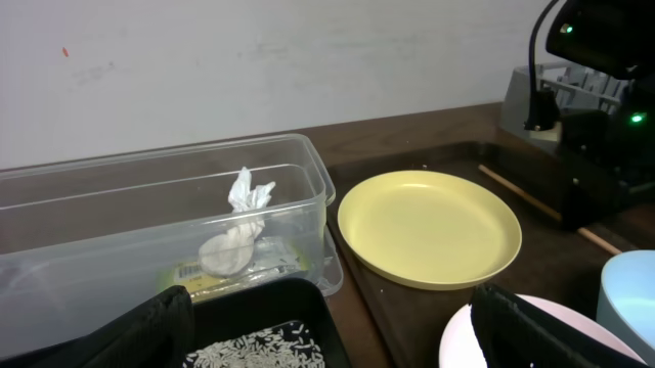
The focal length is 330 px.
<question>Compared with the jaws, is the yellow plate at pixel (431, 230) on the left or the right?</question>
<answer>right</answer>
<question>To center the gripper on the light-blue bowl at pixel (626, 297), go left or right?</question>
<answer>right</answer>
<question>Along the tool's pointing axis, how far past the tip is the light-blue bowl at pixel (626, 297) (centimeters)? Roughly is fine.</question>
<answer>13cm</answer>
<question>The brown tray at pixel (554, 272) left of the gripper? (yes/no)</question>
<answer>no</answer>
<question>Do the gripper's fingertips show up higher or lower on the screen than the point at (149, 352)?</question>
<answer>higher</answer>
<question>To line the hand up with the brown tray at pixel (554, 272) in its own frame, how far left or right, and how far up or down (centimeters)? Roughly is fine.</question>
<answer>21cm to the right, then 14cm down</answer>
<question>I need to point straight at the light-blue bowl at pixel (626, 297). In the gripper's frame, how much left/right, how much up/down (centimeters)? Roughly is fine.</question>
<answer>24cm to the right, then 12cm down</answer>
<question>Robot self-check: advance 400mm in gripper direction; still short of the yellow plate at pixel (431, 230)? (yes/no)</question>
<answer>no</answer>
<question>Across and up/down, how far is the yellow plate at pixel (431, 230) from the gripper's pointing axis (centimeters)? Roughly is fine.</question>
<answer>11cm to the right, then 13cm down</answer>
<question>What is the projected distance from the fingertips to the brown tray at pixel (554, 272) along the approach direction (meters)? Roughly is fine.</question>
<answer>0.17m</answer>
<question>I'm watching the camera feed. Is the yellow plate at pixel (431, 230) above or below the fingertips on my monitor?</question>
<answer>above</answer>
